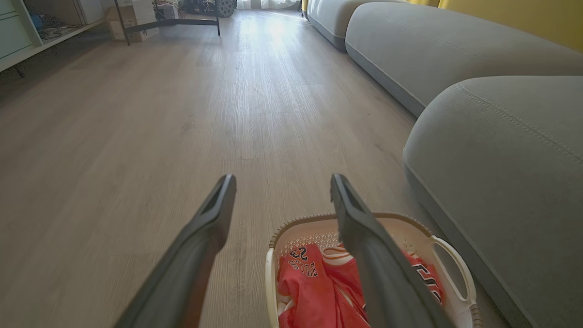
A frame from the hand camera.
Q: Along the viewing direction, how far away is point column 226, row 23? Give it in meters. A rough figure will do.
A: Its depth is about 2.54 meters.
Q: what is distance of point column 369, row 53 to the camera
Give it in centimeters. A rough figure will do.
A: Point column 369, row 53 sits about 130 centimeters away.
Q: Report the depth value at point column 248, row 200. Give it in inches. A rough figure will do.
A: It's 27 inches away.
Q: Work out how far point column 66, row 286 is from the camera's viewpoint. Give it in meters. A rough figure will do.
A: Its depth is about 0.48 meters.
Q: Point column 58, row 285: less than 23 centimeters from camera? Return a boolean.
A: false
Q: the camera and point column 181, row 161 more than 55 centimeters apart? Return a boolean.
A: true
